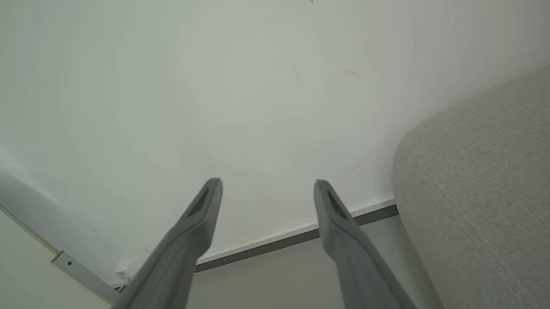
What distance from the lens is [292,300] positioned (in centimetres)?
61.9

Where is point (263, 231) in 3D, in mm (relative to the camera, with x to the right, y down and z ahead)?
(-43, 261, 776)

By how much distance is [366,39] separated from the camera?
48.9 centimetres

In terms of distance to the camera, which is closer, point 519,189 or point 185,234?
point 185,234

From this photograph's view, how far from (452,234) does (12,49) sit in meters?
0.97

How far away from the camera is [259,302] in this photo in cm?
66.3

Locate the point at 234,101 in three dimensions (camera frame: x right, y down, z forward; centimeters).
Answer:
(-10.0, -12.8, 56.9)

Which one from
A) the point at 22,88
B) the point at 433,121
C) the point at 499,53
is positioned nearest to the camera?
the point at 433,121

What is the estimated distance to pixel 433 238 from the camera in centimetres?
29.3

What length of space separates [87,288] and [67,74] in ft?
2.32

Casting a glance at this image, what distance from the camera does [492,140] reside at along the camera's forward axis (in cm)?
28.2

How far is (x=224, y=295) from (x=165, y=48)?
2.473 feet

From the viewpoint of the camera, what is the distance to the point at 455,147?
316 millimetres

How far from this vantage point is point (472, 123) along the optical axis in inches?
12.81

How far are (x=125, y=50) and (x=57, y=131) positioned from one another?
35.7 cm

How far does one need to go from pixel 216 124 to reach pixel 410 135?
1.428 feet

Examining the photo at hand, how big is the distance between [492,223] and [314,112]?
0.40 meters

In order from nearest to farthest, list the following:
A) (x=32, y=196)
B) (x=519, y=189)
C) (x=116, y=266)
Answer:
(x=519, y=189), (x=32, y=196), (x=116, y=266)

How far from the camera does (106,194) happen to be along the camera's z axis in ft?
2.45

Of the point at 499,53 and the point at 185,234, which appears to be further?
the point at 499,53

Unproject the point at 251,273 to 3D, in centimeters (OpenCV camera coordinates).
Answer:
(-8.4, 41.2, 77.2)

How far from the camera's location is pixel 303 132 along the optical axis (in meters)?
0.59

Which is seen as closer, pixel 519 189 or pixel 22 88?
pixel 519 189
